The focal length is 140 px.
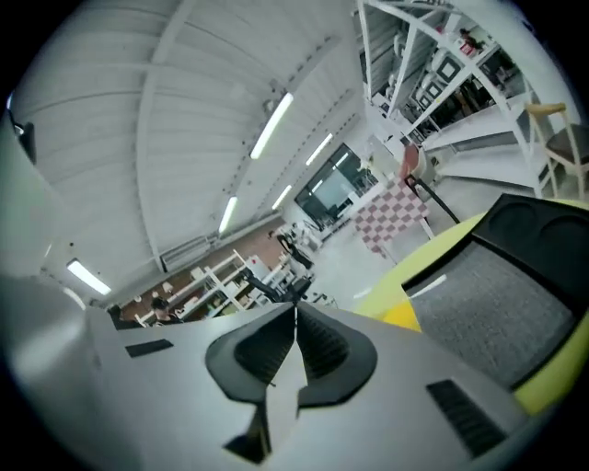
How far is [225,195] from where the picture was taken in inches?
133.50

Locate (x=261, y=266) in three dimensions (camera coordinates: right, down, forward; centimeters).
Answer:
(-114.6, 107.5, 462.0)

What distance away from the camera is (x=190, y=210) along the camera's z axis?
2.76m

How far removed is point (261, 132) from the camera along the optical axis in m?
1.99

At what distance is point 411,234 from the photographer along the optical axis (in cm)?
160.1

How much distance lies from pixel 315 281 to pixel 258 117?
368.7cm

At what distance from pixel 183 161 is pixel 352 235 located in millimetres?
4302

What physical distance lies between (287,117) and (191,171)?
7.562ft

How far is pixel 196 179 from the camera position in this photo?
2.25m

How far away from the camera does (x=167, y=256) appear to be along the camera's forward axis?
2.77m

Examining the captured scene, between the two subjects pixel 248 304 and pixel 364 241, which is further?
pixel 248 304

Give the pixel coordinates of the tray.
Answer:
(515, 275)

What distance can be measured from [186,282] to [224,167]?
11.143 feet

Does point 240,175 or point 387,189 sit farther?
point 240,175

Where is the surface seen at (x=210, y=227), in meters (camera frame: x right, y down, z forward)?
(-2.720, -0.236, 4.039)

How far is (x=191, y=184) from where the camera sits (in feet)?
7.32

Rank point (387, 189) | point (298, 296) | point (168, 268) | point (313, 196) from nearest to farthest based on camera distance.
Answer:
point (387, 189), point (298, 296), point (168, 268), point (313, 196)

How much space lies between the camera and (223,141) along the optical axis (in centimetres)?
200.1
